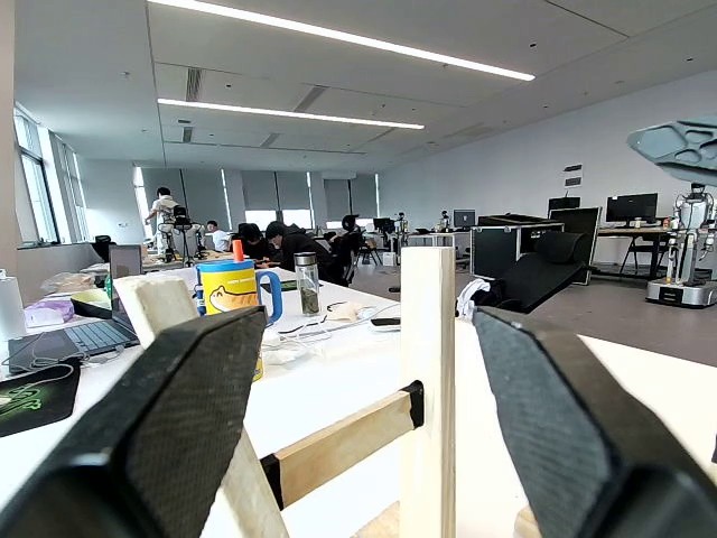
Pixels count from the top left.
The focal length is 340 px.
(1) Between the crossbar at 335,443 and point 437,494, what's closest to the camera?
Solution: The crossbar at 335,443
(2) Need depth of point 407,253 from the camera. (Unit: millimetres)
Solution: About 236 millimetres
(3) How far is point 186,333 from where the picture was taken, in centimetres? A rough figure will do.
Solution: About 7 centimetres
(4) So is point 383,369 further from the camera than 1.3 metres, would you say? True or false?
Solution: False
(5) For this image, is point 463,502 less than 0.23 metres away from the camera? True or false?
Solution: False
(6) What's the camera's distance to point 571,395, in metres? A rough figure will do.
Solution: About 0.06 metres
